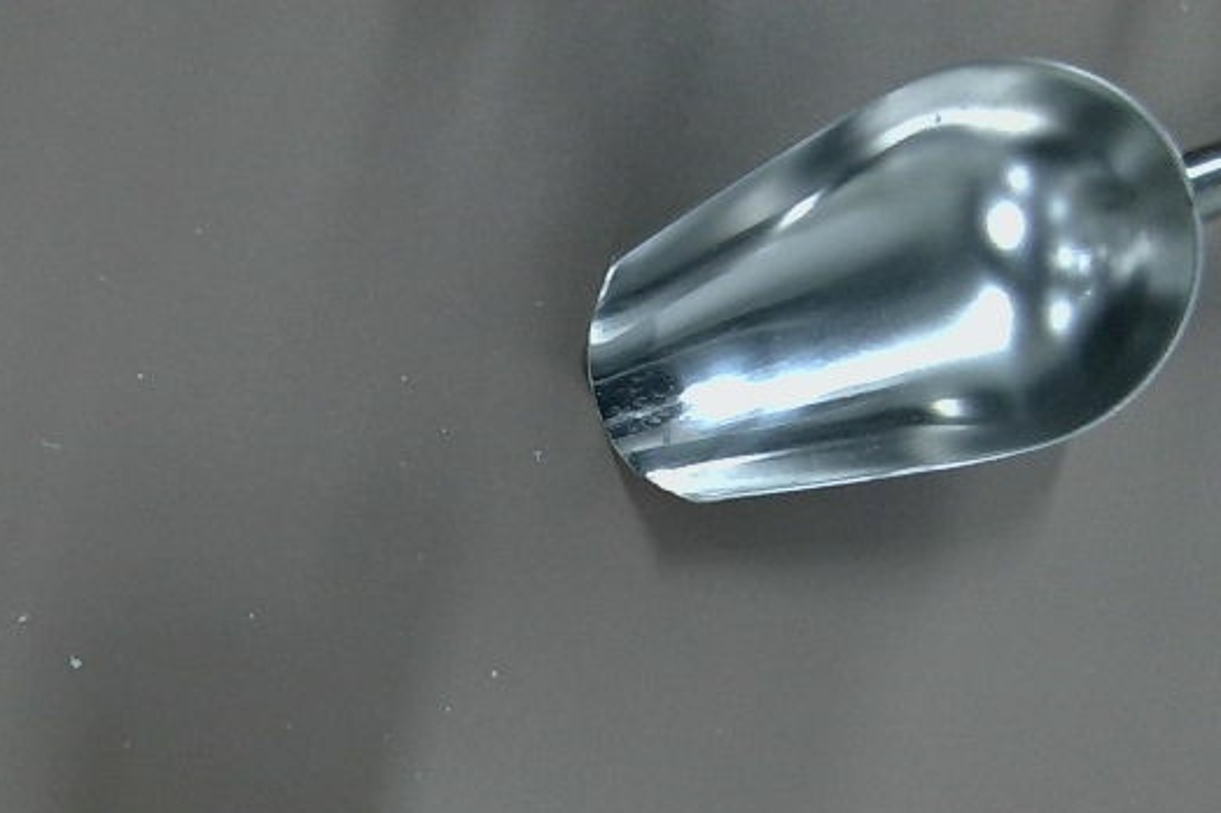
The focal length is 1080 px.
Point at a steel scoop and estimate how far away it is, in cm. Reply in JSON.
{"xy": [944, 286], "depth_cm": 28.4}
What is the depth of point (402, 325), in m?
0.31
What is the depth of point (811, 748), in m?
0.31
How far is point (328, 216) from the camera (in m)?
0.31
